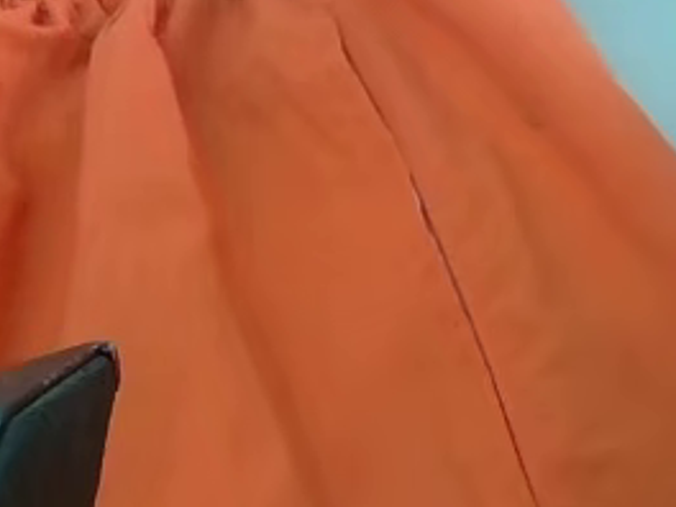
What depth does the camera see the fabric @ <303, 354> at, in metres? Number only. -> 0.189
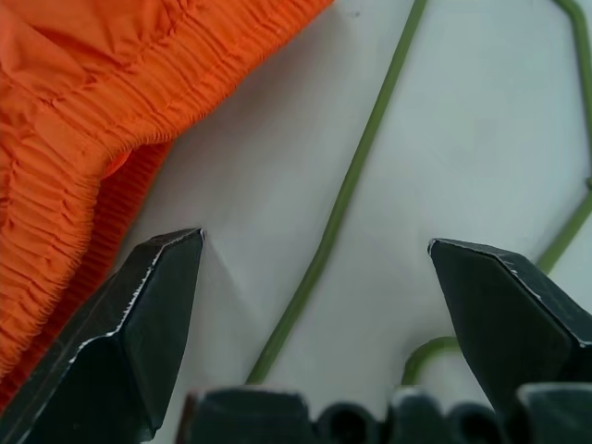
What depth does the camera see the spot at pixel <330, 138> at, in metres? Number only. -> 0.120
